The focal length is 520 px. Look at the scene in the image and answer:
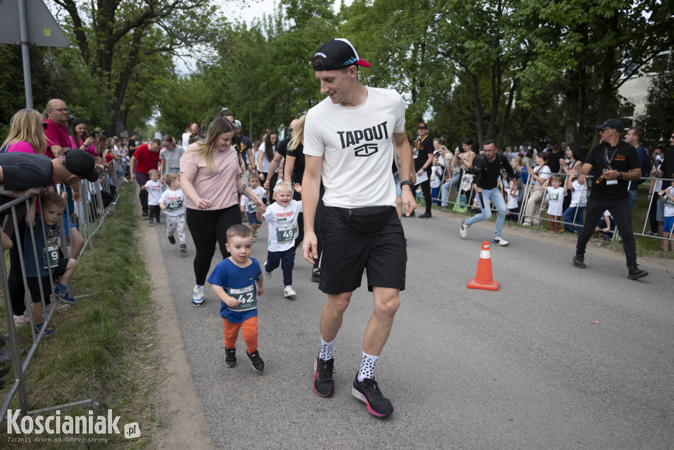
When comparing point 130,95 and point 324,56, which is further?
point 130,95

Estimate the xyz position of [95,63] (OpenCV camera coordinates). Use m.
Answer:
(-10.82, -7.23, 23.48)

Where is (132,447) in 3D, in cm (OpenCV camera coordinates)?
(-117, 127, 301)

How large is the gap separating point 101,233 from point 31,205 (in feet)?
17.2

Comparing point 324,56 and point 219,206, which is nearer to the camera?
point 324,56

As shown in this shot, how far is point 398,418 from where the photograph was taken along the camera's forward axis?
3312mm

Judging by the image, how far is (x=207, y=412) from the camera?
3.41m

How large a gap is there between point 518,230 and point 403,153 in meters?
8.34

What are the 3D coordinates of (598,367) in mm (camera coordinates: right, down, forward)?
(2055, 1116, 4113)

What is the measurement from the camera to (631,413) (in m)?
3.40

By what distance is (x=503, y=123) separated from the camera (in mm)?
24594

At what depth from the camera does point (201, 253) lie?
5.42m

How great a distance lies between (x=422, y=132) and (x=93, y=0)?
1868cm

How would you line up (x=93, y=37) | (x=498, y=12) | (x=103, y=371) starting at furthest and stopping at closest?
(x=93, y=37) > (x=498, y=12) > (x=103, y=371)

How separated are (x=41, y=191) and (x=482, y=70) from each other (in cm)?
2344

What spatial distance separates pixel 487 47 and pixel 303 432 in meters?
19.7

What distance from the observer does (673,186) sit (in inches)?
360

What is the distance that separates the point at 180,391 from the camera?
371 centimetres

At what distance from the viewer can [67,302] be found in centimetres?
479

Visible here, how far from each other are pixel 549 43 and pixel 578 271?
1261 cm

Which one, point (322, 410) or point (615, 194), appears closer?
point (322, 410)

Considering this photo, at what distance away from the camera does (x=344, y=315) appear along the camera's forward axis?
536 cm

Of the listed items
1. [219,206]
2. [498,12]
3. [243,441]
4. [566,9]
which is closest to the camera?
[243,441]
